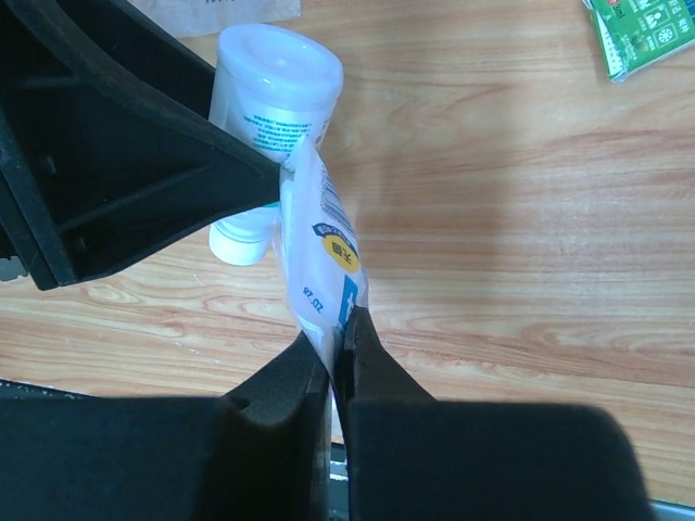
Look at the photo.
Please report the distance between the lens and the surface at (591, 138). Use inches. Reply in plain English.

I'd estimate 7.6 inches.

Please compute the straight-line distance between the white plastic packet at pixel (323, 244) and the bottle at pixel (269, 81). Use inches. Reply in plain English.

I get 2.2 inches.

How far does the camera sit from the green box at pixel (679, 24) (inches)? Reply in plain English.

I'd say 6.3 inches.

